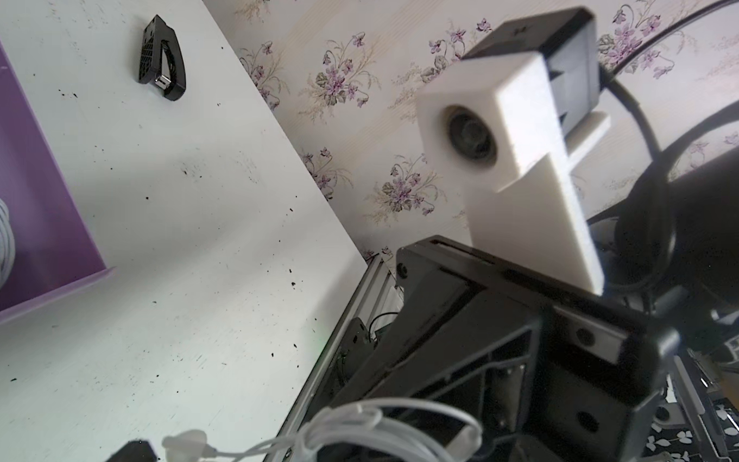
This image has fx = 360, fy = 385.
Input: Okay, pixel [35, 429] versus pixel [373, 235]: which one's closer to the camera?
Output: Pixel [35, 429].
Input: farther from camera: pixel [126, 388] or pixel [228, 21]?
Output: Pixel [228, 21].
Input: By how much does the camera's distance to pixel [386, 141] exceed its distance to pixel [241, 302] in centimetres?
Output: 31.8 centimetres.
